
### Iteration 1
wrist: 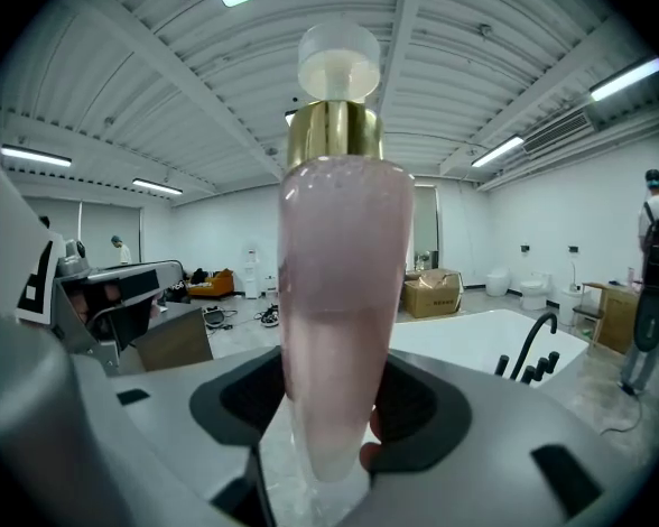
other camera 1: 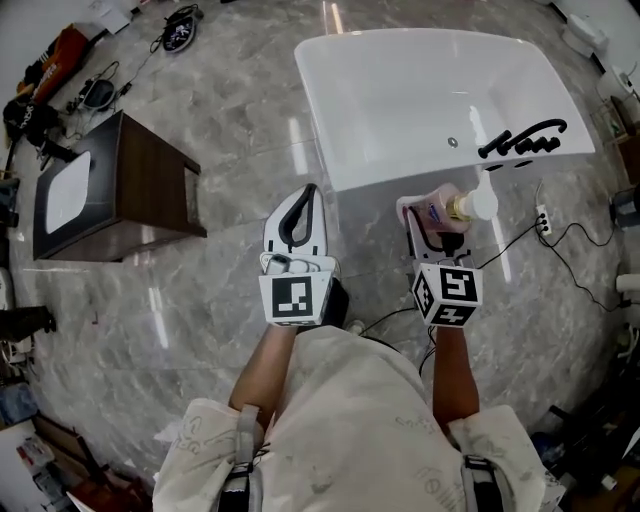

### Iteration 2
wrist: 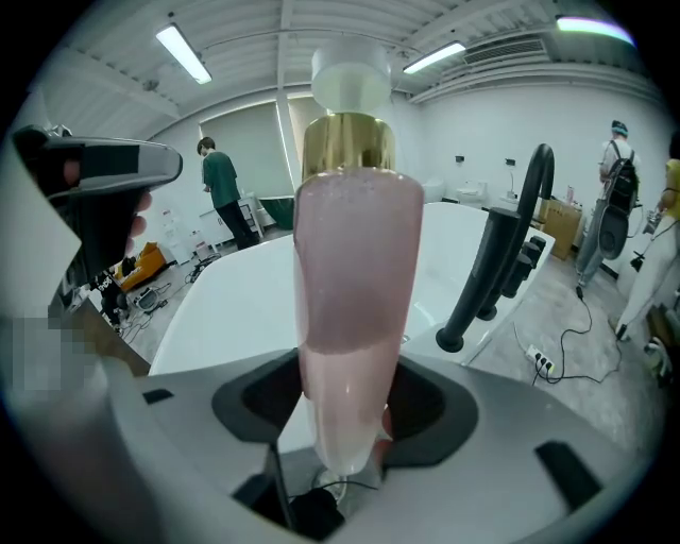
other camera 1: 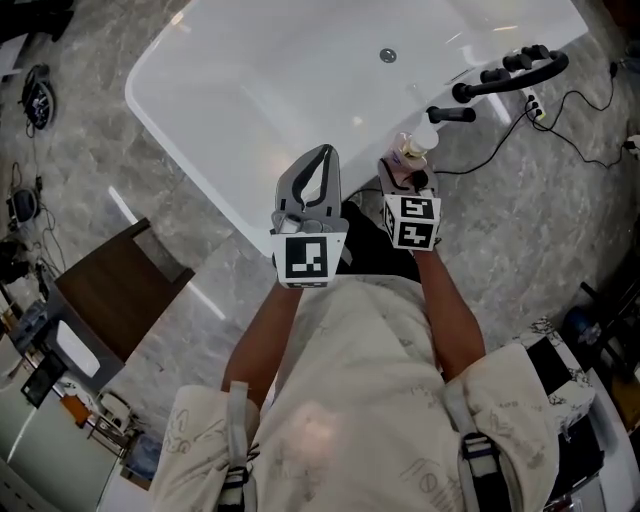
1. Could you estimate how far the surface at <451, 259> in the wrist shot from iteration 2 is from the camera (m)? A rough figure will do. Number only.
0.9
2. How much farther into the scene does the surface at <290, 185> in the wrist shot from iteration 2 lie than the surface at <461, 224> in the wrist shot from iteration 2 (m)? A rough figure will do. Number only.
2.3
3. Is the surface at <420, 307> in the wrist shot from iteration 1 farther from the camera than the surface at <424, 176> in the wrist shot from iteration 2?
no
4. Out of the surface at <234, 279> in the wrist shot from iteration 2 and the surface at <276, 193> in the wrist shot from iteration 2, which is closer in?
surface at <234, 279> in the wrist shot from iteration 2
